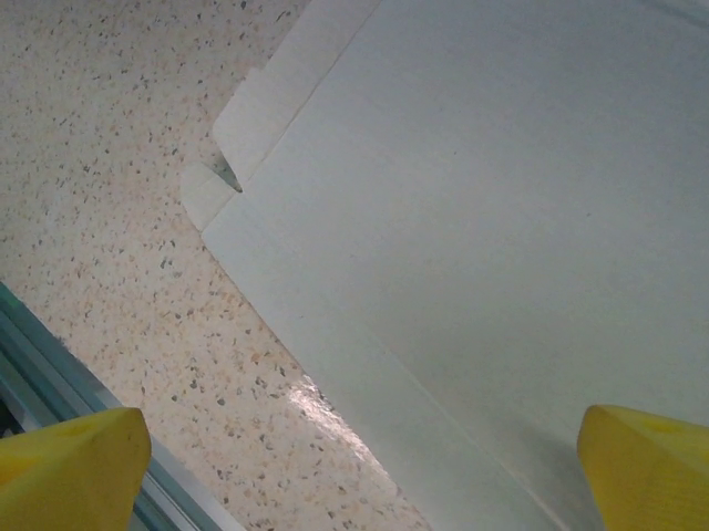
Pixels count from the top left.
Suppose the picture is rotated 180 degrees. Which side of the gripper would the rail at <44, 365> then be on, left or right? Right.
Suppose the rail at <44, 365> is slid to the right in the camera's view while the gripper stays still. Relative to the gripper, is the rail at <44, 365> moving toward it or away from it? Toward it.
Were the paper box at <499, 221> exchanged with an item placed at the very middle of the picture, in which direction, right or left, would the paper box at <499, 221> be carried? Left.
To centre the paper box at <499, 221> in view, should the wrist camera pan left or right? Right.
